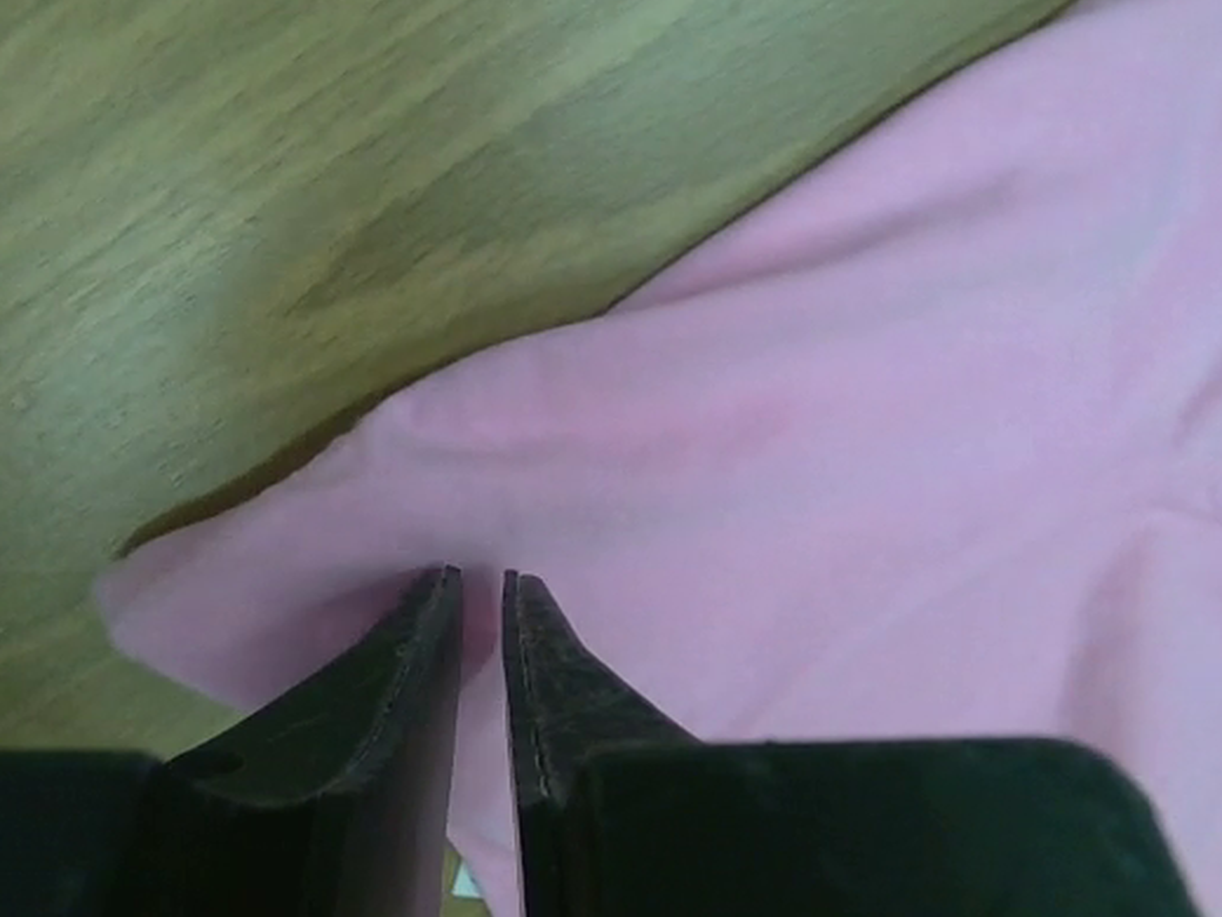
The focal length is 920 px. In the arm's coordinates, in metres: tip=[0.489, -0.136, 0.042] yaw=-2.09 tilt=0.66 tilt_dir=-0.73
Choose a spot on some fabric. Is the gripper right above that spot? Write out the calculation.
Fabric: pixel (903, 469)
Where the gripper would land: (468, 556)
Gap right in the image ≈ 0.089 m
Gap up in the image ≈ 0.010 m
Image right, in the arm's axes = (cos(yaw), sin(yaw)) = (cos(-2.09), sin(-2.09)) = (-0.496, -0.868)
Image up, in the arm's axes = (-sin(yaw), cos(yaw)) = (0.868, -0.496)
Move = gap right * image right + gap up * image up = 0.089 * (-0.496, -0.868) + 0.010 * (0.868, -0.496) = (-0.035, -0.082) m
Target = tip + move = (0.489, -0.136) + (-0.035, -0.082) = (0.454, -0.218) m
Length of the move = sqrt((-0.035)^2 + (-0.082)^2) = 0.089 m
Lined up (within 0.02 m)? 0.089 >= 0.02, so no
